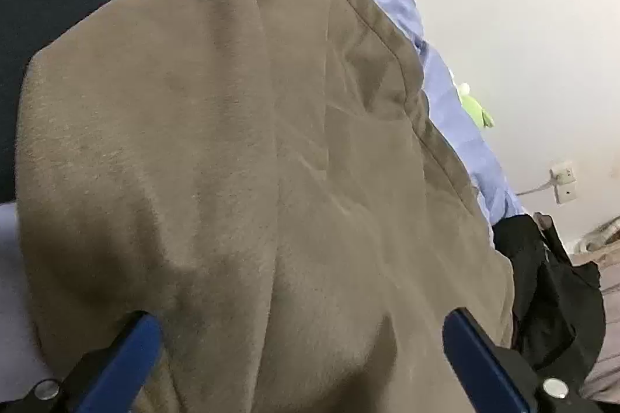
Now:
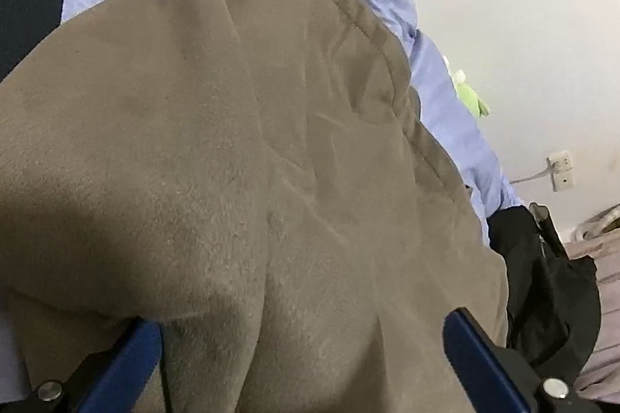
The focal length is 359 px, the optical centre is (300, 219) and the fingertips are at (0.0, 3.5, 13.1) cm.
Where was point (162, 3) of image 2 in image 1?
out of view
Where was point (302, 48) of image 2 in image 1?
[322, 44]
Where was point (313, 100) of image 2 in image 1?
[329, 90]
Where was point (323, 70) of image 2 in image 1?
[338, 66]
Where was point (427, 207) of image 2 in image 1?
[436, 202]
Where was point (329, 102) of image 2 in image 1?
[344, 95]
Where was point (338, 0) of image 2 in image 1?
[357, 7]
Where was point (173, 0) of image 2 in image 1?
out of view
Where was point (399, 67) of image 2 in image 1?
[412, 71]
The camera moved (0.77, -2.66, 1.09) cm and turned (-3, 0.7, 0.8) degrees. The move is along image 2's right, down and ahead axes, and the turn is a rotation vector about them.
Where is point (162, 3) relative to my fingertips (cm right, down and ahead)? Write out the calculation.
Same point in image 1: out of view, so can't triangulate
Estimated depth ≈ 12.5 cm
Right of the camera ≈ -5.9 cm
Down from the camera ≈ -9.2 cm
From the fingertips = (right, down, depth) − fingertips = (-5.9, -9.2, 12.5) − (0.0, 3.5, 13.1) = (-5.9, -12.7, -0.6) cm
If I closed now, would that point be between the fingertips? no
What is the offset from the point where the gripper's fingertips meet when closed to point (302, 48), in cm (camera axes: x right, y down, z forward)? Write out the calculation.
Same point in image 1: (322, 44)
Lens distortion: too large to triangulate
Estimated depth ≈ 19.8 cm
Right of the camera ≈ 0.1 cm
Down from the camera ≈ -10.2 cm
From the fingertips = (right, down, depth) − fingertips = (0.1, -10.2, 19.8) − (0.0, 3.5, 13.1) = (0.1, -13.7, 6.7) cm
If I closed now, would that point be between the fingertips? no
